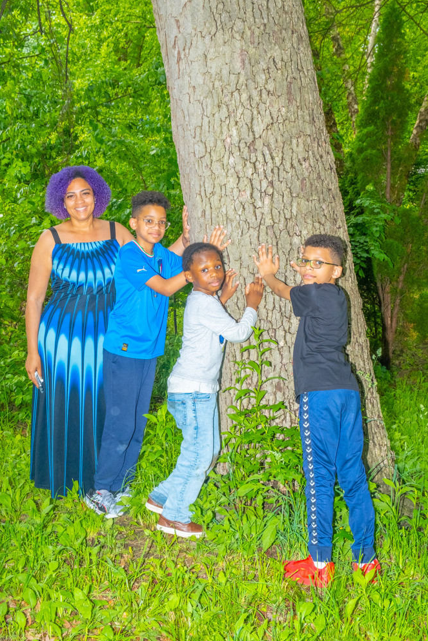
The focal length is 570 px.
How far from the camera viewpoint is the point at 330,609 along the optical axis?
237 cm

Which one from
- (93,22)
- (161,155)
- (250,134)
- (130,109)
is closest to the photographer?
(250,134)

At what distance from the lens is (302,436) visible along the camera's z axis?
2.76 metres

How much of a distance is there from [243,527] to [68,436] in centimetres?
131

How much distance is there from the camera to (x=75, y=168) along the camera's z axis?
356 cm

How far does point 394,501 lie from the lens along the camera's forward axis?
316 cm

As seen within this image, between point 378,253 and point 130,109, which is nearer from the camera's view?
point 378,253

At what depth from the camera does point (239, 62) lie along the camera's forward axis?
3014 mm

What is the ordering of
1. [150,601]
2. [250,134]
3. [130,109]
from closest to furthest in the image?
[150,601]
[250,134]
[130,109]

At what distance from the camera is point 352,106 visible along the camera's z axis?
34.1 ft

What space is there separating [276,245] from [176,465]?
1312 millimetres

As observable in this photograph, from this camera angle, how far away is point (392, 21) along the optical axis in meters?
6.11

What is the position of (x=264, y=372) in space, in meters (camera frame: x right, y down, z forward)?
(0.29, 0.30, 3.23)

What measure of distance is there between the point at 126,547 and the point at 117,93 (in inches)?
276

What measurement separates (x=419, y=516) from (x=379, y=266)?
345 centimetres

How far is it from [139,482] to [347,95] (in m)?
9.38

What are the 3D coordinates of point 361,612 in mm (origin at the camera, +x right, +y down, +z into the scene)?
(627, 1248, 2419)

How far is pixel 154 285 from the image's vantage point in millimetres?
3171

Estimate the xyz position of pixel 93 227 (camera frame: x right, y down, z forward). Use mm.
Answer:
(-770, -598, 3615)

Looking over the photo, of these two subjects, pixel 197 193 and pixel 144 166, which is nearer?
pixel 197 193

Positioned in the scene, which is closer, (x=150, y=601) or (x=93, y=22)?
(x=150, y=601)

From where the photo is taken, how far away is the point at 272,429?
10.1 feet

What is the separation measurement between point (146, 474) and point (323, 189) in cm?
200
